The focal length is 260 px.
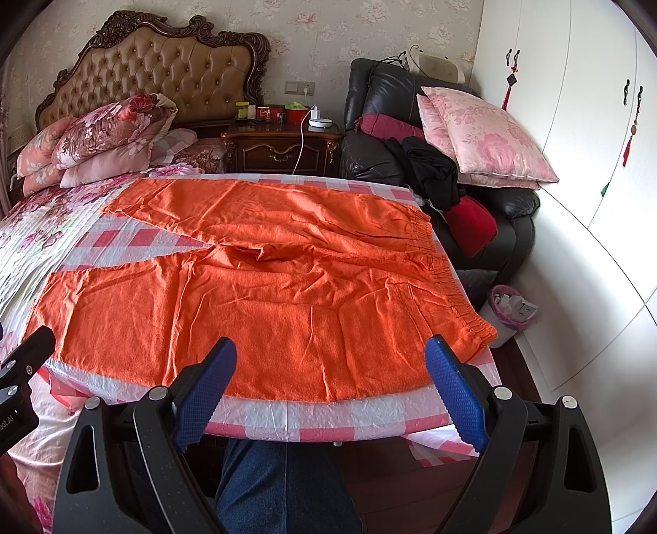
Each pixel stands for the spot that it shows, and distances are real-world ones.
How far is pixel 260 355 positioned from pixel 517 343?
127.9 centimetres

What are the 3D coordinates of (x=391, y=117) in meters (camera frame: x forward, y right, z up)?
(1.059, 0.291, 0.707)

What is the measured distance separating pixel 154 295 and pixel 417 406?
0.372 meters

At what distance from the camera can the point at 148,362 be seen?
24.5 centimetres

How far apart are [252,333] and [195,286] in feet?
0.367

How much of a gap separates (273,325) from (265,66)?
62.51 inches

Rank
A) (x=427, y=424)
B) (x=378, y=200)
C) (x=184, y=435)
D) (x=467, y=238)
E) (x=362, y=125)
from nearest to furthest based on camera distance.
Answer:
1. (x=184, y=435)
2. (x=427, y=424)
3. (x=378, y=200)
4. (x=467, y=238)
5. (x=362, y=125)

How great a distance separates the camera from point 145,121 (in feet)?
2.811

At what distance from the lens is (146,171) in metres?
0.949

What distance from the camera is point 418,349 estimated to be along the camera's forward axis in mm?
300

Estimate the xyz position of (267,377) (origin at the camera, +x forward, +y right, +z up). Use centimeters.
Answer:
(25.8, -6.6, -11.9)

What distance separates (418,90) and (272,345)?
1339 mm

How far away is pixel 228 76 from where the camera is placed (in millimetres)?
1126

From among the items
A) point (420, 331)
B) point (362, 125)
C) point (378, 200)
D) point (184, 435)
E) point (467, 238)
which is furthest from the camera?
point (362, 125)

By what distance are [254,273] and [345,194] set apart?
12.37 inches

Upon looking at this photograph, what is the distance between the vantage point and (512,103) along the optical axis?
90.8 cm

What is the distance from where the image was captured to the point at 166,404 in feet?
0.207

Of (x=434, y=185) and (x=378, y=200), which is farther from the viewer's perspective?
(x=434, y=185)

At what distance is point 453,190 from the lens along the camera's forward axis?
822 mm

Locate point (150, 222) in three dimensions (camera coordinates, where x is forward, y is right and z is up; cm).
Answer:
(44.1, -36.7, 9.4)

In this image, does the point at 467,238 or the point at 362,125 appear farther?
the point at 362,125

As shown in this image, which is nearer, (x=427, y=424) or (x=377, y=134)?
(x=427, y=424)

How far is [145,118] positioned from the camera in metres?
0.854
